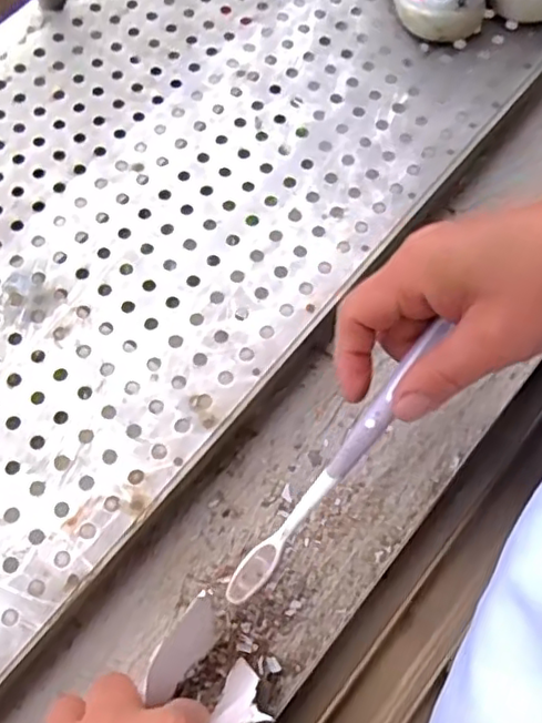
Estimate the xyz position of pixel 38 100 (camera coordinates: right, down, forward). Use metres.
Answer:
(-0.149, -0.164, 0.457)

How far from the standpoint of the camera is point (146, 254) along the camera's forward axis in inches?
15.83

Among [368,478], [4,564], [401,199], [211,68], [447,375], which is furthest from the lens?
[211,68]

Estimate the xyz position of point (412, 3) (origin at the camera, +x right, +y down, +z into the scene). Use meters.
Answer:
(0.089, -0.223, 0.465)

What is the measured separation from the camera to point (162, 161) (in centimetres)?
43.1

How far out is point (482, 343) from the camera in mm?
281

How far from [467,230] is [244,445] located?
0.163 meters

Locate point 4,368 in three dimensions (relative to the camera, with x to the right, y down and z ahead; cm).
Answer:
(-14.5, 0.5, 37.0)

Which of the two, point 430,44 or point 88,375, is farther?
point 430,44

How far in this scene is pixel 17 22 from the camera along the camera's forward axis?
48.6 centimetres

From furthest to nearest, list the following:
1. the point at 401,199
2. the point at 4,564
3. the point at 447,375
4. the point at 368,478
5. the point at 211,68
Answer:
the point at 211,68 → the point at 401,199 → the point at 368,478 → the point at 4,564 → the point at 447,375

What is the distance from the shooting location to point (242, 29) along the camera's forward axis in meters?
0.483

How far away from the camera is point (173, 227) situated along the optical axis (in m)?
0.410

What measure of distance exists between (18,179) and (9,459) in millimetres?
179

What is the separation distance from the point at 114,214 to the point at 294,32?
18.1 centimetres

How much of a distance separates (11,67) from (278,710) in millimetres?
427

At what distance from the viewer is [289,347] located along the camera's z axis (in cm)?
37.5

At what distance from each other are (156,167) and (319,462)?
0.673 ft

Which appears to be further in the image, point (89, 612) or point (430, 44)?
point (430, 44)

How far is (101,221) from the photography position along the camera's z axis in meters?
0.413

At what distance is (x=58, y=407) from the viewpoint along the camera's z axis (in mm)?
360

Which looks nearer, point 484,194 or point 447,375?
point 447,375

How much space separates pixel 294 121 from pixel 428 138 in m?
0.083
